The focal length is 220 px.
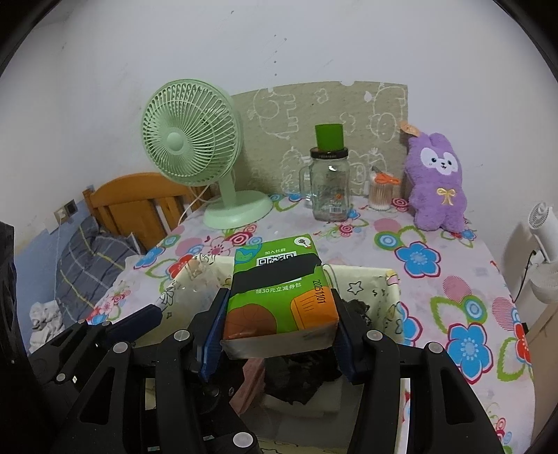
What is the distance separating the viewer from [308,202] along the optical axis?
501 millimetres

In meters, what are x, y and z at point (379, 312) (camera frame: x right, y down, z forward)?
(0.084, 0.060, 0.156)

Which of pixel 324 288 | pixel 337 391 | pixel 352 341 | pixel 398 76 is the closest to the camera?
pixel 352 341

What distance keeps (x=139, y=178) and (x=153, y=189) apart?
0.082 meters

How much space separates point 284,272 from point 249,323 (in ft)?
0.110

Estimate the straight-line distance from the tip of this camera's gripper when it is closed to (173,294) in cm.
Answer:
10.8

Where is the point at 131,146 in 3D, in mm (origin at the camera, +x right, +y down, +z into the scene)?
(-550, -350, 617)

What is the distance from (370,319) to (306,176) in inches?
16.62

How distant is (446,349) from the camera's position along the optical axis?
0.161m

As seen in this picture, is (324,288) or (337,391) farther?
(337,391)

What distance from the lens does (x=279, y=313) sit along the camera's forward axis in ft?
0.297

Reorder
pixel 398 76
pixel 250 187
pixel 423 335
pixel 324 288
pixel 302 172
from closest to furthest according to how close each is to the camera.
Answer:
pixel 324 288, pixel 423 335, pixel 398 76, pixel 302 172, pixel 250 187

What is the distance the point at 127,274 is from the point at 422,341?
50.9 centimetres

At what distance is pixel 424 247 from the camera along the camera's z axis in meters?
0.307

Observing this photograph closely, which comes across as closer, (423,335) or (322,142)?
(423,335)

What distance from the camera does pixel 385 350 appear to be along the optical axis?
64 millimetres

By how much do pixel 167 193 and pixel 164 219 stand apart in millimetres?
167

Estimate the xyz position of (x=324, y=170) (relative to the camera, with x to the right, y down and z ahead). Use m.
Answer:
(0.084, -0.123, 0.366)

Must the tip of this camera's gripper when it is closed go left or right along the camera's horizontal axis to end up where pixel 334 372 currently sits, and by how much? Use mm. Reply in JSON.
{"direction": "right", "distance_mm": 40}

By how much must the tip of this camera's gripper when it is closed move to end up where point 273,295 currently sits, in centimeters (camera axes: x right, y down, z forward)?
(-0.3, -1.0, -3.0)

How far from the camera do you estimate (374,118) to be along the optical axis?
15.32 inches

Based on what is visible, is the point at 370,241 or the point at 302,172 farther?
the point at 302,172

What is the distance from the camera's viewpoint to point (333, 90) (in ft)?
1.256

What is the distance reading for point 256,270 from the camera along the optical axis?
11.7 centimetres

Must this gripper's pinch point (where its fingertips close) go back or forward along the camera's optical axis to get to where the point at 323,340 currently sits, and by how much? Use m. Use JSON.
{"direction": "back", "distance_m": 0.041}

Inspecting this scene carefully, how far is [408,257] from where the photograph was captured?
0.296 meters

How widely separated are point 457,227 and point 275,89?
0.495 metres
